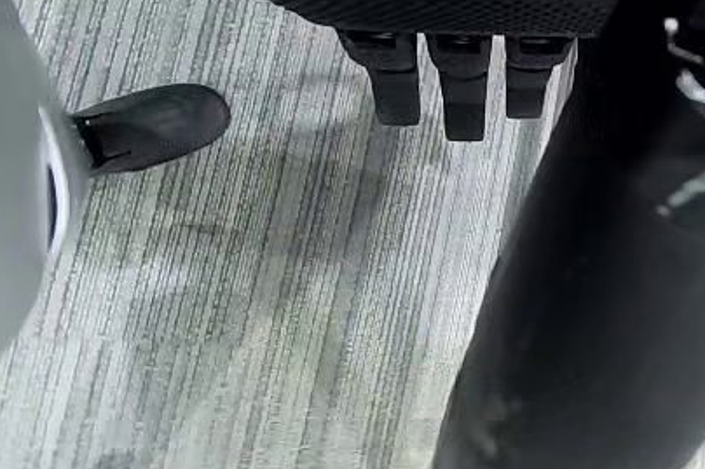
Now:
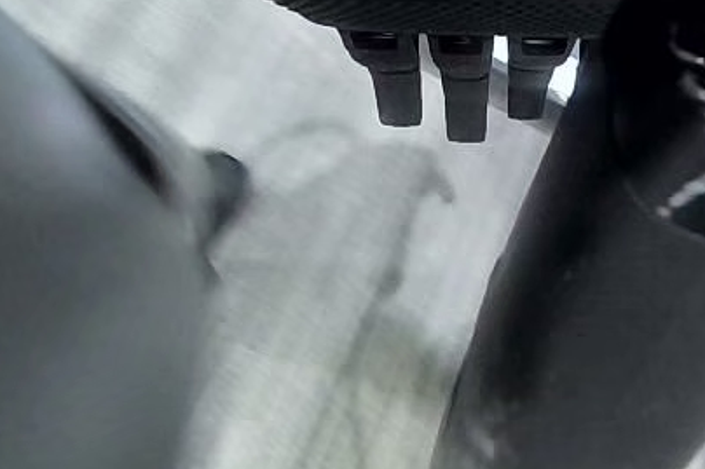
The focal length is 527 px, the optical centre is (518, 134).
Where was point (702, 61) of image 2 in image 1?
on the gripper
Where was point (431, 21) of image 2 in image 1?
on the gripper
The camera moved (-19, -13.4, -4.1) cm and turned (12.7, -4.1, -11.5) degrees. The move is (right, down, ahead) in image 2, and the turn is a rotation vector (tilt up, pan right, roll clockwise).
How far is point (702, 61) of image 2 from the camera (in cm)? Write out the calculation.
In image 1: it moves with the camera, so can't triangulate
Depth ≈ 5.6 cm
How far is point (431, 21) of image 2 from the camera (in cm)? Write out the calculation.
In image 1: it moves with the camera, so can't triangulate
Depth ≈ 8.4 cm
